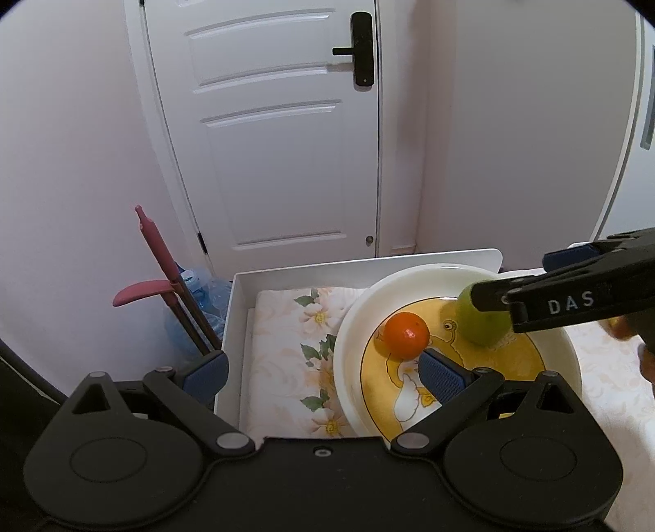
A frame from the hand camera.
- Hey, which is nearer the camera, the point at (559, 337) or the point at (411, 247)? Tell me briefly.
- It's the point at (559, 337).
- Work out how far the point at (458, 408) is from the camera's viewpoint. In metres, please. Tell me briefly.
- 0.072 m from the camera.
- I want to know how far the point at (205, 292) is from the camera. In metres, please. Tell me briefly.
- The point at (205, 292) sits about 0.779 m away.
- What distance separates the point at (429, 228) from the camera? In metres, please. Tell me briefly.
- It's roughly 1.172 m from the lens.
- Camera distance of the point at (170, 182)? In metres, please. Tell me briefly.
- Roughly 1.019 m from the viewpoint.
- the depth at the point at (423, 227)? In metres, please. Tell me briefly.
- 1.235 m from the camera.
